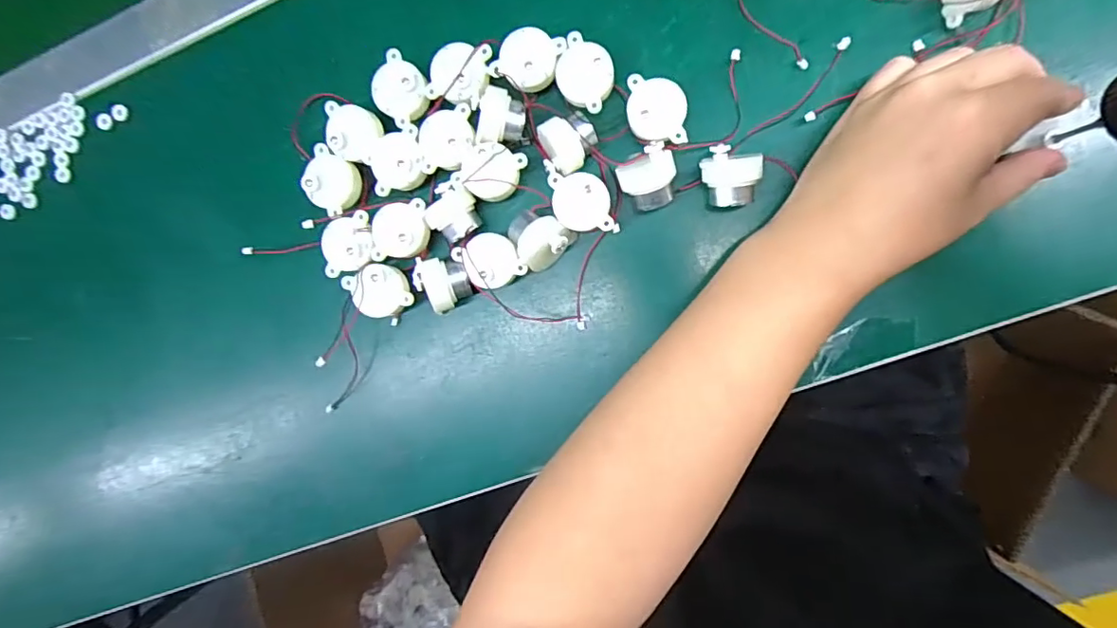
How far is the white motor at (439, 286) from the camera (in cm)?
33.3
